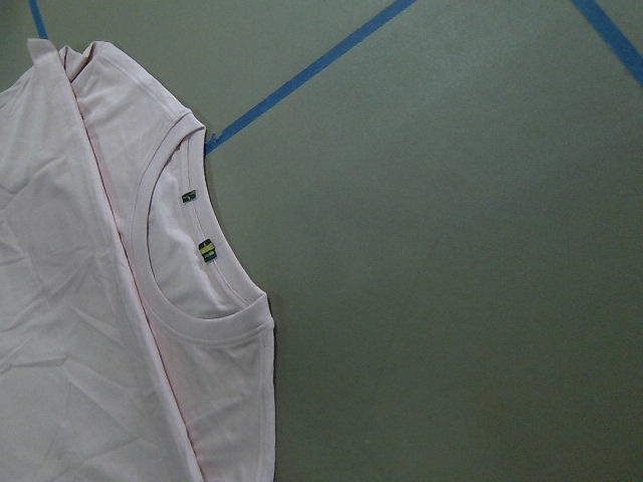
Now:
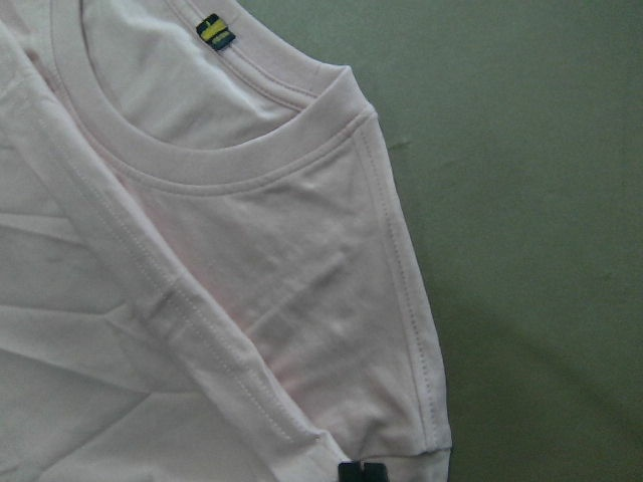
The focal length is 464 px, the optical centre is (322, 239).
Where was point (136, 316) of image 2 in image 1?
[139, 397]
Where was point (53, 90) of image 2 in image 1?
[127, 257]
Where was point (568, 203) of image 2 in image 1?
[354, 409]
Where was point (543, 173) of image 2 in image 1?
[346, 387]
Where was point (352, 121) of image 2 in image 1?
[259, 326]
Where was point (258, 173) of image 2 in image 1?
[211, 338]
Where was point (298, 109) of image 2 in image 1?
[236, 309]
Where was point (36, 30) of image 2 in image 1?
[125, 218]
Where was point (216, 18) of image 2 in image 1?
[209, 242]
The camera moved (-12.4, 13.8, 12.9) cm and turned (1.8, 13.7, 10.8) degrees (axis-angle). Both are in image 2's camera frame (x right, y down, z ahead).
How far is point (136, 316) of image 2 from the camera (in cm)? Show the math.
Same point in image 1: (139, 397)
Lens distortion: small
With the camera's turn undone = (139, 397) rotated by (-1.8, -13.7, -10.8) degrees = (33, 483)
Parallax in y = 483 - 316 = 167 px
Pixels from centre = 483 - 239 = 244 px
Depth = (focal length * move down - pixels from centre * move ahead) / parallax = (464 * 13.8 - 244 * 12.9) / 167 = (6403.2 - 3147.6) / 167 = 3255.6 / 167 = 19.5 cm
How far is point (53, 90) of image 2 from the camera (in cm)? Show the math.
Same point in image 1: (127, 257)
Lens distortion: small
With the camera's turn undone = (127, 257) rotated by (-1.8, -13.7, -10.8) degrees = (-12, 328)
Parallax in y = 328 - 90 = 238 px
Pixels from centre = 328 - 239 = 89 px
Depth = (focal length * move down - pixels from centre * move ahead) / parallax = (464 * 13.8 - 89 * 12.9) / 238 = (6403.2 - 1148.1) / 238 = 5255.1 / 238 = 22.1 cm
